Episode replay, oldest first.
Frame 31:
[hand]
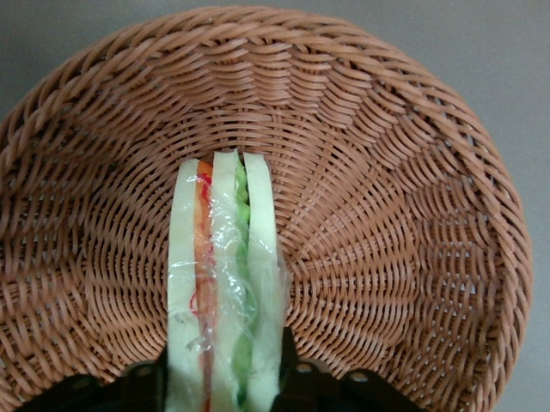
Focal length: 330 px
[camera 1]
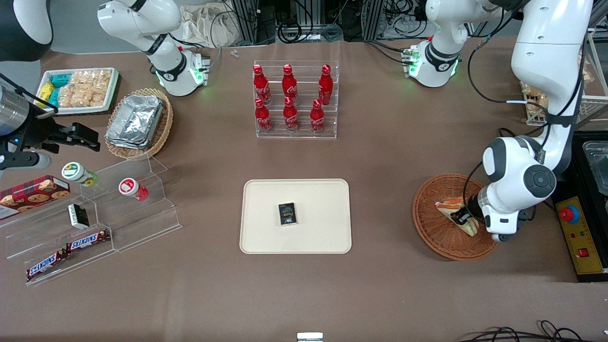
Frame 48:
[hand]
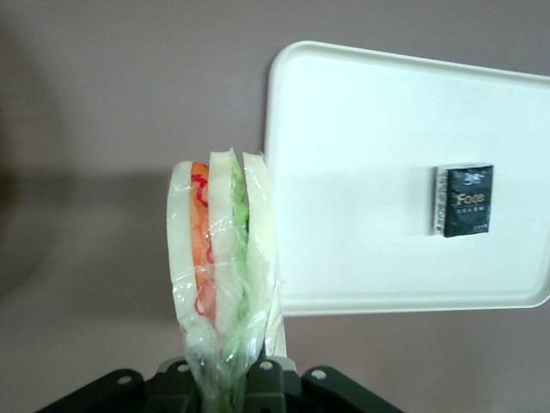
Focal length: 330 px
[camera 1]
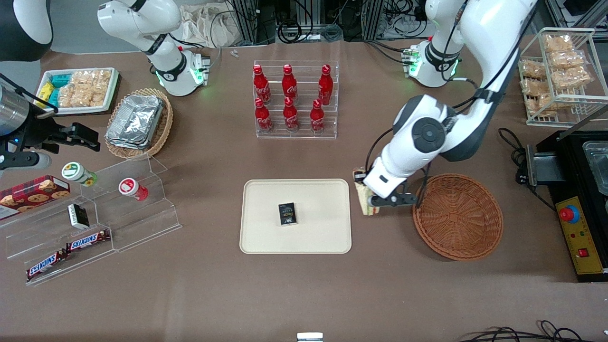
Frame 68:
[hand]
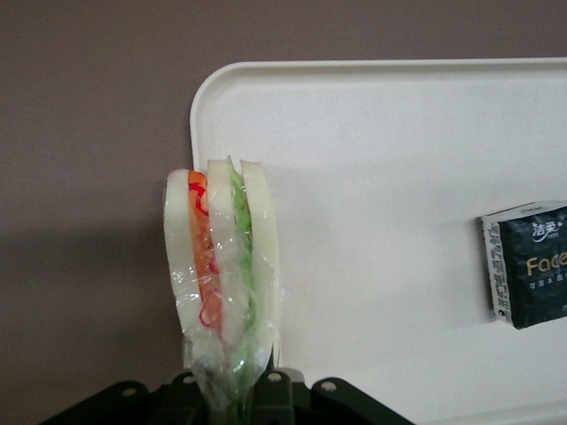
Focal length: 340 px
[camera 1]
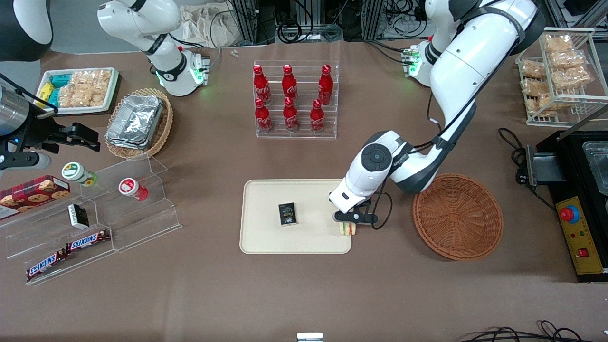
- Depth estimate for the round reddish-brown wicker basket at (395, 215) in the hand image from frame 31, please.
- Estimated at 20.4 cm.
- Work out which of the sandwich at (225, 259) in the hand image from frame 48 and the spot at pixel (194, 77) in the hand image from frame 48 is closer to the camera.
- That would be the sandwich at (225, 259) in the hand image from frame 48.
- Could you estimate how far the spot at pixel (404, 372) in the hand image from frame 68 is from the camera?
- It's 23.7 cm away.
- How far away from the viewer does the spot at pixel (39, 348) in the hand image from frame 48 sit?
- It's roughly 31.6 cm from the lens.
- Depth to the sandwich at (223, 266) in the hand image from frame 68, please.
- About 12.5 cm.
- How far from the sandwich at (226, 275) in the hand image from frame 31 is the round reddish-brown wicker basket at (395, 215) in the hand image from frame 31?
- Just about 11.7 cm.
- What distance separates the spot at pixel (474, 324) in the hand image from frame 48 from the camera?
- Looks like 41.1 cm.
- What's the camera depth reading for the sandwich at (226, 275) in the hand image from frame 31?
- Its depth is about 13.7 cm.
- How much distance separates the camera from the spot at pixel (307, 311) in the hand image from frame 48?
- Maybe 36.0 cm.
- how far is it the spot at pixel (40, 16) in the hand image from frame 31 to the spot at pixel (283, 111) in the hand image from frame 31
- 14.9 cm
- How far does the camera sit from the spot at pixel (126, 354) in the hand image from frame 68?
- It's 21.2 cm away.
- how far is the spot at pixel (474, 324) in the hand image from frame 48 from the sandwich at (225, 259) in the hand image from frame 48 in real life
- About 40.8 cm.
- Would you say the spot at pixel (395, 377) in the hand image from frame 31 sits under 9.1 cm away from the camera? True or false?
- false
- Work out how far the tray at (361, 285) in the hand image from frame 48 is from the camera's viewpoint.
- The camera is 36.7 cm from the tray at (361, 285) in the hand image from frame 48.
